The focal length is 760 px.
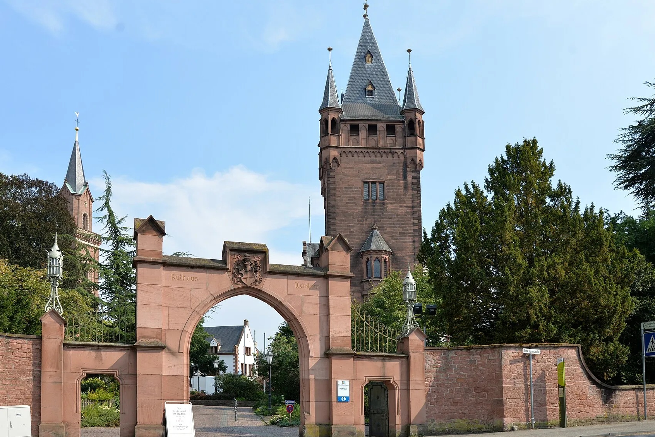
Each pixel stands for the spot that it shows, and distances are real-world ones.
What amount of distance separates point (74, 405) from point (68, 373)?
80 cm

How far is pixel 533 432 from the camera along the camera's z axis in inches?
758

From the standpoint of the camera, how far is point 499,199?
993 inches

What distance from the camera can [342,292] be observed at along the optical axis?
69.3 ft

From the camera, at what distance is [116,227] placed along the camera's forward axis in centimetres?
3996

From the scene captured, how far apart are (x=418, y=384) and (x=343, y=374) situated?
2.18 meters

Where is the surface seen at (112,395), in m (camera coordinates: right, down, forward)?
(-10.52, 8.65, 36.81)

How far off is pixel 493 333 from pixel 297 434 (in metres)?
7.30

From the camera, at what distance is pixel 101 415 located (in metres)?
28.7

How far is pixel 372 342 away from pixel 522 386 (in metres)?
4.43

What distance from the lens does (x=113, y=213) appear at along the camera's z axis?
3991 centimetres

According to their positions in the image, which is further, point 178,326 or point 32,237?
point 32,237

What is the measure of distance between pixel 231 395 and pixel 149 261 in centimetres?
3943

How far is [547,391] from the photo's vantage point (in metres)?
21.0

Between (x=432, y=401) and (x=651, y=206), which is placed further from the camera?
(x=651, y=206)

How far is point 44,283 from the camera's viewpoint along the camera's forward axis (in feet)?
128

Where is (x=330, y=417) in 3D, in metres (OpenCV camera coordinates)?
(0.07, 5.35, 20.27)

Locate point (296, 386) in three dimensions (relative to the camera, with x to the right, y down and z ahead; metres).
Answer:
(-2.14, 11.63, 52.34)

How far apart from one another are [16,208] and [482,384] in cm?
3724

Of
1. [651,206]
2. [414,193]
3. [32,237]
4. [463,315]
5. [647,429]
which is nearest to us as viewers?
[647,429]

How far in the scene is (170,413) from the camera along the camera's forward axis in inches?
742

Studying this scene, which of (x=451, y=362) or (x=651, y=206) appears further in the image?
(x=651, y=206)

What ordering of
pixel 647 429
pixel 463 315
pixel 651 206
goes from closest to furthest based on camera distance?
pixel 647 429
pixel 463 315
pixel 651 206
